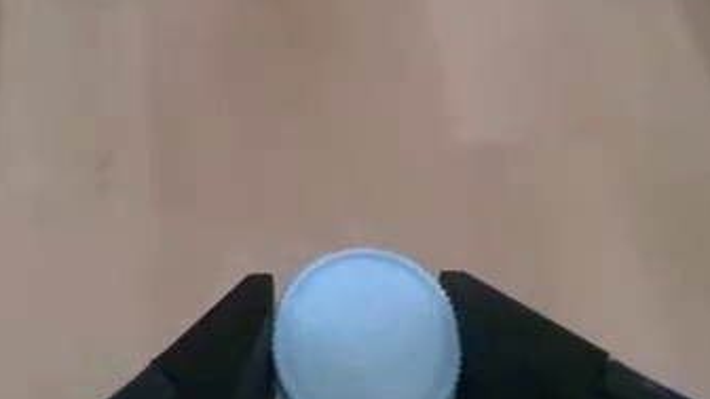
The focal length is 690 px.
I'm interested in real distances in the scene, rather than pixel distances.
What's the spatial distance between point (x=594, y=385) and point (x=296, y=239)?
Answer:
5.3 in
Say the depth of point (x=197, y=226).
Answer:
7.7 in
How far is point (x=366, y=98) from where the picture was taken?
Answer:
8.7 in
Measure the straight-line distance from point (x=326, y=370) to point (x=366, y=98).
Answer:
5.5 in
Camera distance of point (x=594, y=385)?
Answer:
2.8 in
How far back from the lens is point (x=326, y=370)?
Answer:
3.7 in
